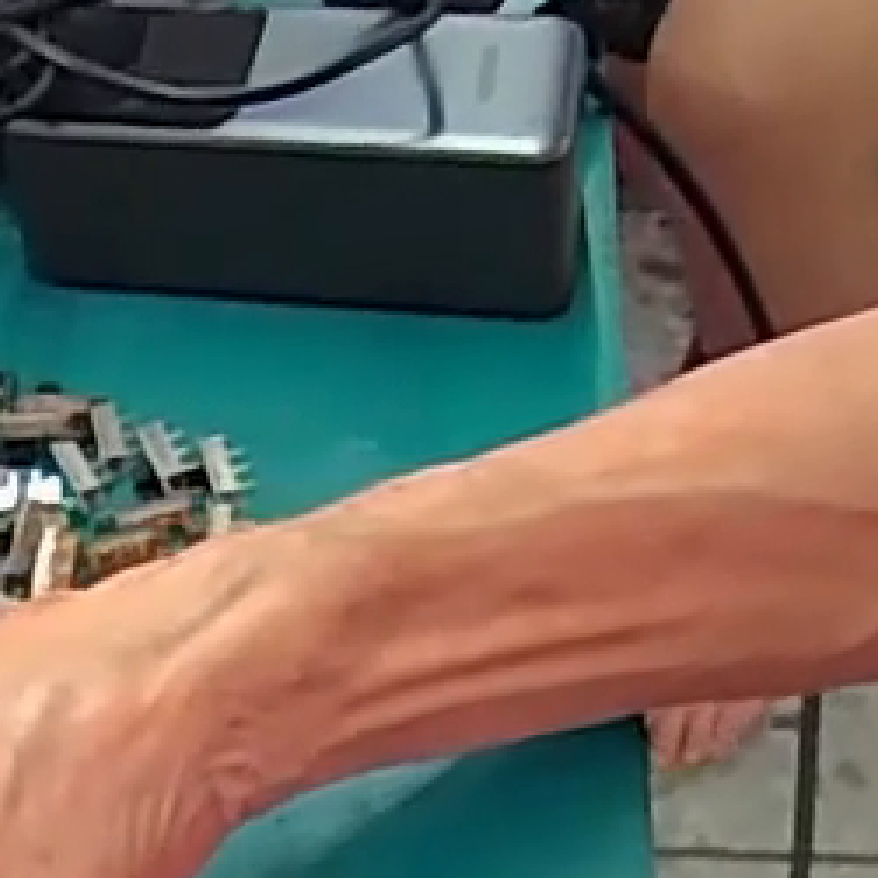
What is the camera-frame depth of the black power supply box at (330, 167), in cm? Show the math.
Opposite edges: (2, 145), (579, 175)
Real size parallel to the image plane ≈ 13.4 cm
Size in the image = √((579 - 2)² + (175 - 145)²) = 578 px
Focal length ≈ 1970 px
Distance from the camera = focal length · real size / size in the image = 1970 · 13.4 / 578 = 45.7 cm
